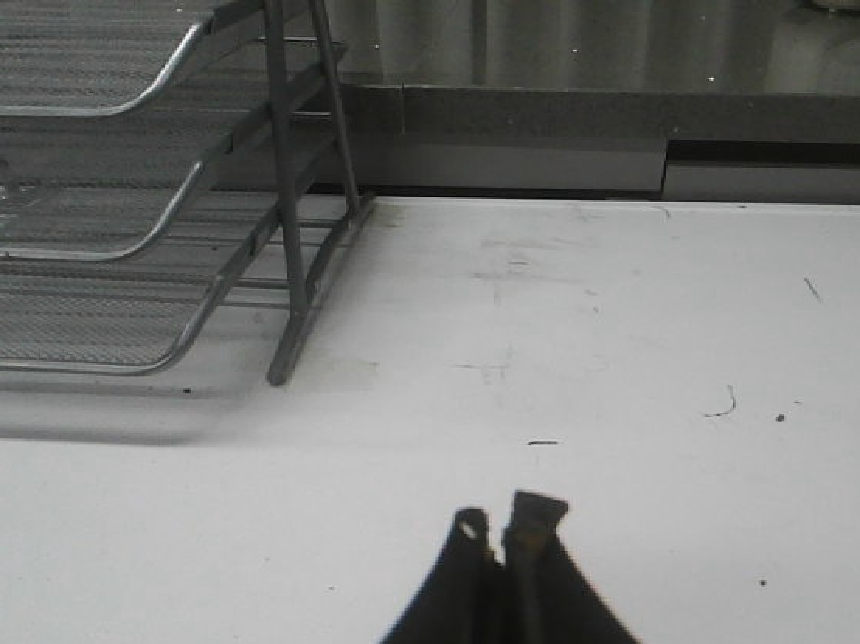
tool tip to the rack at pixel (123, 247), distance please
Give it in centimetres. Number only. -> 29.0
